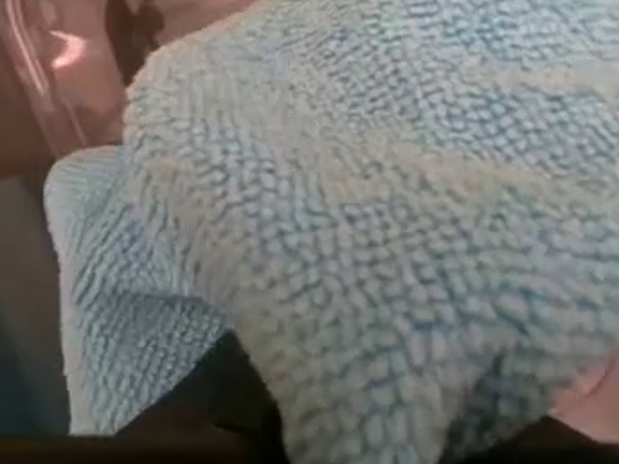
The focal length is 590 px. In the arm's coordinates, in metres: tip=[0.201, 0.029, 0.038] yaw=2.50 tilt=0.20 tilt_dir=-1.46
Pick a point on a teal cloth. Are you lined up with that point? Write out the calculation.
Teal cloth: pixel (445, 162)
Spot straight below the gripper: (318, 312)
Gap right in the image ≈ 0.016 m
Gap up in the image ≈ 0.032 m
Image right, in the arm's axes = (cos(yaw), sin(yaw)) = (cos(2.50), sin(2.50)) = (-0.801, 0.598)
Image up, in the arm's axes = (-sin(yaw), cos(yaw)) = (-0.598, -0.801)
Move = gap right × image right + gap up × image up = 0.016 × (-0.801, 0.598) + 0.032 × (-0.598, -0.801) = (-0.032, -0.016) m
Goal = tip + move = (0.201, 0.029) + (-0.032, -0.016) = (0.169, 0.013) m
Length of the move = √((-0.032)² + (-0.016)²) = 0.036 m
Lined up (within 0.02 m)? 0.036 ≥ 0.02, so no
